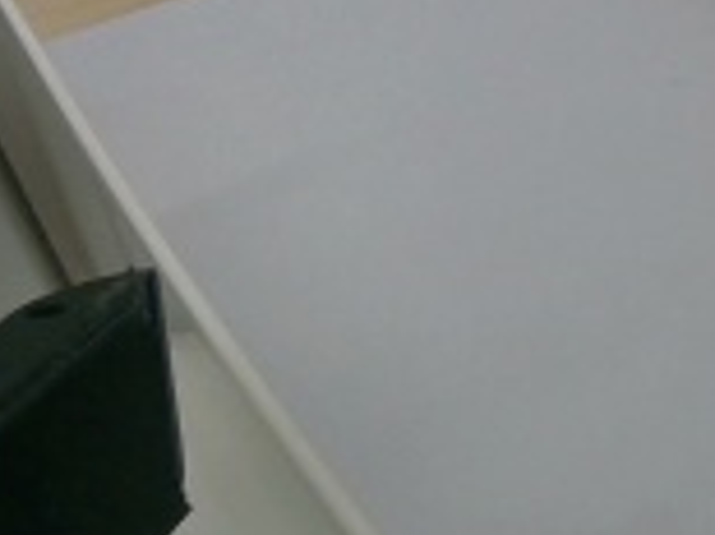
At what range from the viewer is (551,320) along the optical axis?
280 millimetres

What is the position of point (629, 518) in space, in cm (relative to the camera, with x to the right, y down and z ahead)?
(6.5, 6.0, 23.4)

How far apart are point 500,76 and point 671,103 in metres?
0.063

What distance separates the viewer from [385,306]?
29.0cm

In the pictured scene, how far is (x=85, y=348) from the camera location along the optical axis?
0.281 feet

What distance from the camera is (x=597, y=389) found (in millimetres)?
261

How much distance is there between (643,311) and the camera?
10.97 inches

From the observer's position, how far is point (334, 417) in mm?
264

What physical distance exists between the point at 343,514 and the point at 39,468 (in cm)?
6.8

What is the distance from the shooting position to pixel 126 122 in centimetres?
36.1

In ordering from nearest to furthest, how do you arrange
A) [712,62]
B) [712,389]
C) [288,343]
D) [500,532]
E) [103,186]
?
[103,186] → [500,532] → [712,389] → [288,343] → [712,62]

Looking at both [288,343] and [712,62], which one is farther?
[712,62]

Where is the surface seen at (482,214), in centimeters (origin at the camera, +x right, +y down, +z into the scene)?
(4.0, -1.7, 31.4)

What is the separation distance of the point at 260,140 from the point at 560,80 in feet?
0.359

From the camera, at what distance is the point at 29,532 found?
79mm

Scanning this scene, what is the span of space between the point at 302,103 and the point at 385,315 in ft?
0.353

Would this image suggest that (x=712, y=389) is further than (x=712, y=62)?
No

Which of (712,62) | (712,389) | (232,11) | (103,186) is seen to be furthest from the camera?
(232,11)

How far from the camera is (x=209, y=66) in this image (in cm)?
38.2

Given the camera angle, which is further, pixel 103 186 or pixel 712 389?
pixel 712 389

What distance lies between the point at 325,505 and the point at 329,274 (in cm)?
15.9

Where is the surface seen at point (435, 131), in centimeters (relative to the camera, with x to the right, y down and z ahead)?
(2.8, -4.7, 34.6)
